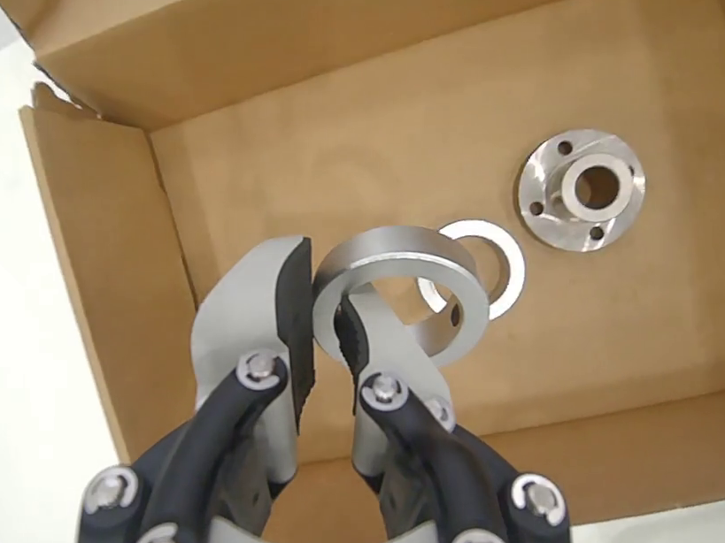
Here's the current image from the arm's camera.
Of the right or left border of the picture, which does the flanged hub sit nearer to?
right

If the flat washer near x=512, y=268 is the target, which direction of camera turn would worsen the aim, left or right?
left

